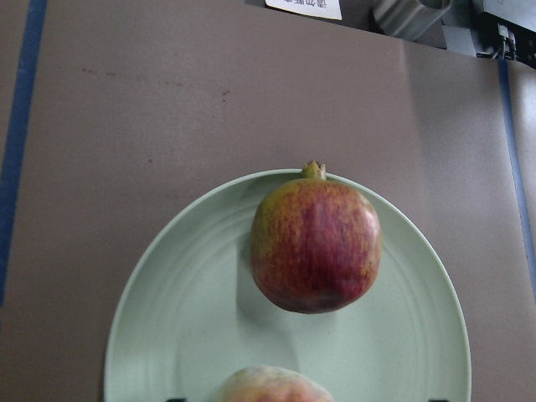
**I'm wondering whether the red-green crowned fruit at (316,232) is less wide than 4 cm.**
no

**Which is closer: the pale green plate, the red-green crowned fruit at (316,232)? Reply in plain English.**
Comparing the pale green plate and the red-green crowned fruit at (316,232), the smaller distance from the camera belongs to the red-green crowned fruit.

**How far is the pale green plate at (194,322) away from the red-green crowned fruit at (316,232)? Reply in plain English.**
The pale green plate at (194,322) and the red-green crowned fruit at (316,232) sit about 9 cm from each other.

